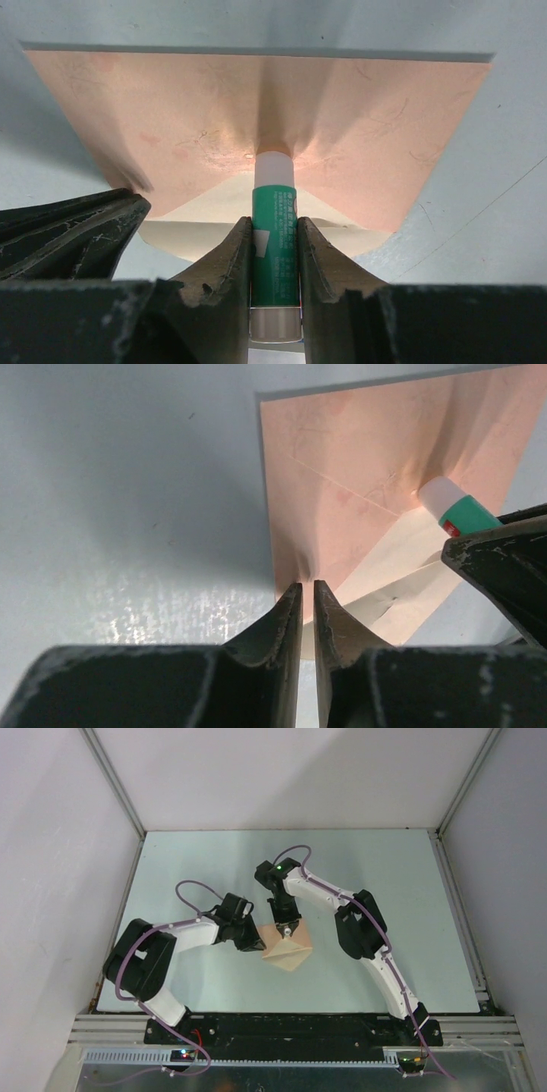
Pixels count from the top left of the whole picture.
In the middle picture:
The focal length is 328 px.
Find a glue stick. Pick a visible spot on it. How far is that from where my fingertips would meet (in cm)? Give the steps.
Where the fingertips would meet: at (304, 588), depth: about 14.9 cm
Glue stick: at (457, 506), depth: about 14.6 cm
Ahead = object depth - fingertip depth = 14.6 - 14.9 = -0.3 cm
Right of the fingertips: about 6.8 cm
Down from the fingertips: about -3.7 cm
Total distance = sqrt(ahead^2 + right^2 + down^2) = sqrt((-0.3)^2 + 6.8^2 + (-3.7)^2) = 7.7 cm
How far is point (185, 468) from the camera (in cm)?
9.6
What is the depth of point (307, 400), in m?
0.104
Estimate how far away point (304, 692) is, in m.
0.213
